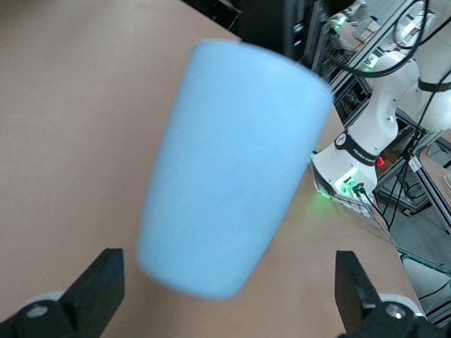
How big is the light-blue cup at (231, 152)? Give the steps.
True span ≈ 13.8 cm
Endpoints: (177, 289), (272, 52)
Apparent span = √((272 − 177)² + (289 − 52)²) = 255 px
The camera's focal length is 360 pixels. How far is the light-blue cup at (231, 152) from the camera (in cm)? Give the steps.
Distance from the camera = focal length × true span / apparent span = 360 × 13.8 / 255 = 19.5 cm
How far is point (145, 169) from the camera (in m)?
0.665
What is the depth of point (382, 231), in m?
1.039
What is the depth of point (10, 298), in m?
0.397
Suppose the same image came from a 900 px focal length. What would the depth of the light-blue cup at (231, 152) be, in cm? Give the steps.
Distance from the camera = focal length × true span / apparent span = 900 × 13.8 / 255 = 48.7 cm
